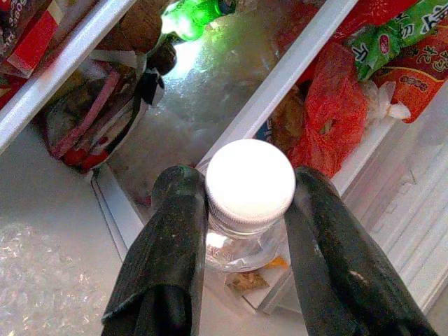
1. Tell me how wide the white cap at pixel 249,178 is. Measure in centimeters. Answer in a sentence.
A grasp on the white cap at pixel 249,178 requires a jaw opening of about 2.8 centimeters.
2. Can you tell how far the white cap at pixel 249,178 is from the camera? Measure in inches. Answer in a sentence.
The z-distance from the camera to the white cap at pixel 249,178 is 3.5 inches.
